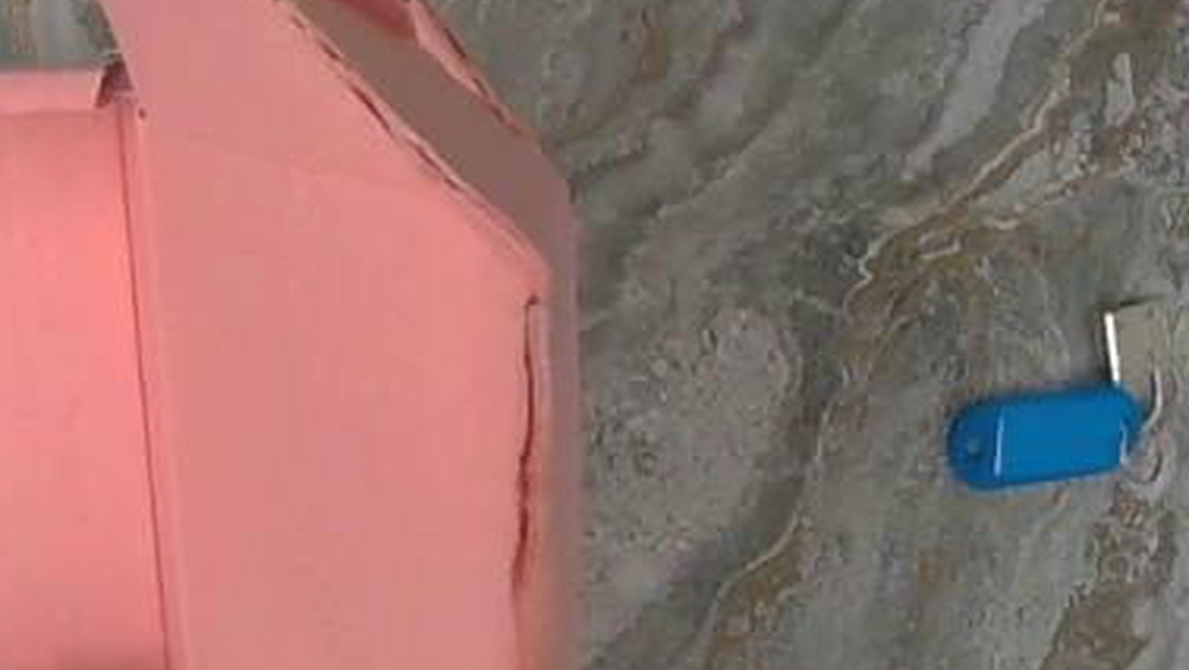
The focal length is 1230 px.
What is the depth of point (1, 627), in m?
0.235
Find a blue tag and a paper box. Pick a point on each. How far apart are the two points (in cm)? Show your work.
Blue tag: pixel (1077, 432), depth ≈ 29.0 cm
Paper box: pixel (45, 473), depth ≈ 23.1 cm
Difference in the image plane ≈ 22.1 cm
Depth difference = 29.0 - 23.1 = 5.9 cm
Distance = √(difference in the image plane² + depth difference²) = √(22.1² + 5.9²) = 22.9 cm
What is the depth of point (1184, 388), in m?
0.303
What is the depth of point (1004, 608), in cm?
30.1
